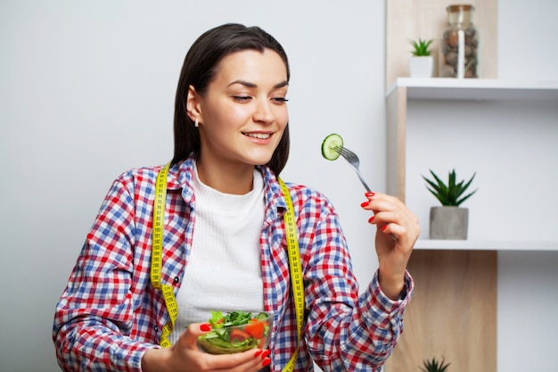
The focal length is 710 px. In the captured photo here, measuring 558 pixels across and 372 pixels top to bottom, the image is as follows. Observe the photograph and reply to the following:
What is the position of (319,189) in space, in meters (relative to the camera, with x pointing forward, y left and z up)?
(2.52, -0.14, -0.01)

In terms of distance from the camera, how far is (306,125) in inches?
98.3

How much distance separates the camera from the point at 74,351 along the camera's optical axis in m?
1.47

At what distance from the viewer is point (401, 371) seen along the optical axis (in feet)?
8.18

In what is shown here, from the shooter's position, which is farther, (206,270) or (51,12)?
(51,12)

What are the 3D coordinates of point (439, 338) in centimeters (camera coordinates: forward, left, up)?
(252, -57, -54)

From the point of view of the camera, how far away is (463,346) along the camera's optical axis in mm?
2520

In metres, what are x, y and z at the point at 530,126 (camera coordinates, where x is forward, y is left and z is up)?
(2.58, -0.92, 0.22)

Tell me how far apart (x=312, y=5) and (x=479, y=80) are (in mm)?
642

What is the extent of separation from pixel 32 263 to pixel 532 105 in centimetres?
187

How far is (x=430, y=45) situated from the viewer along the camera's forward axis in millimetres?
2506

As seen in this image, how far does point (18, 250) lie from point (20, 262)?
44 mm

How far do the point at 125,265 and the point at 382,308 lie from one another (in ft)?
1.94

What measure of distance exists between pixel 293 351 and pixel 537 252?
127 centimetres

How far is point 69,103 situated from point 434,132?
1.29 metres

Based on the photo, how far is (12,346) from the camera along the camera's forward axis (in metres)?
2.43

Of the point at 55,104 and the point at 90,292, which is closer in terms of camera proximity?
the point at 90,292

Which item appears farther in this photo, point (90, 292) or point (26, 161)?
point (26, 161)

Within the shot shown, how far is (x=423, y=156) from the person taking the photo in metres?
2.54

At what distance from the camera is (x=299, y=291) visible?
168 centimetres

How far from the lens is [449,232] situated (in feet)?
7.68
